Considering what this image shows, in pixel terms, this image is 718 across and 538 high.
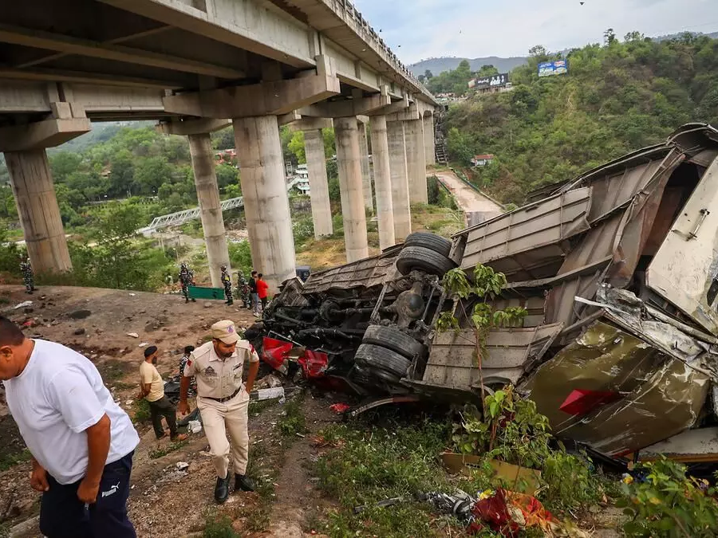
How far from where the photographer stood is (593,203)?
647cm

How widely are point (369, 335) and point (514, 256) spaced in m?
2.08

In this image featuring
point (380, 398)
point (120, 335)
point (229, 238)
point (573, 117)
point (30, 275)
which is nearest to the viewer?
point (380, 398)

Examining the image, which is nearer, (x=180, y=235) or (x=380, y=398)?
(x=380, y=398)

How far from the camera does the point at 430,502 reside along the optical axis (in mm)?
3816

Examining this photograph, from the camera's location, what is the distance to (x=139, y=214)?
21.0 m

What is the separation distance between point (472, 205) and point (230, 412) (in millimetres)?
33162

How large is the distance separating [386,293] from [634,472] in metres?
3.59

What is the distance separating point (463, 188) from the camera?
4203cm

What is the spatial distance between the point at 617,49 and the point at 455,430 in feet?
213

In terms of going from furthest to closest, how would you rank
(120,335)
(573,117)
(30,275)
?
(573,117) > (30,275) > (120,335)

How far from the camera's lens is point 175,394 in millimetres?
6900

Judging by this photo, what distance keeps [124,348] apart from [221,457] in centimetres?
756

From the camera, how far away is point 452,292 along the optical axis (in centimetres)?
609

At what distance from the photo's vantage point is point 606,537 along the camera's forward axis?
3529mm

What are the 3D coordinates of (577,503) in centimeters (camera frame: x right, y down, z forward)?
(172, 185, 385)

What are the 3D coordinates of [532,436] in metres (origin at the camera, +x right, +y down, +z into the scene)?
(1.54, 1.50, 4.34)

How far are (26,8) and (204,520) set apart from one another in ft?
22.3

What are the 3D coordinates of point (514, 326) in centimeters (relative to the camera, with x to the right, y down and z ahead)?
(171, 64, 536)

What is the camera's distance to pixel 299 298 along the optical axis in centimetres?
857

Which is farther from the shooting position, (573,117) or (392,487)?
(573,117)

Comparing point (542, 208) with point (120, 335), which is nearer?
point (542, 208)

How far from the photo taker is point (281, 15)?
352 inches
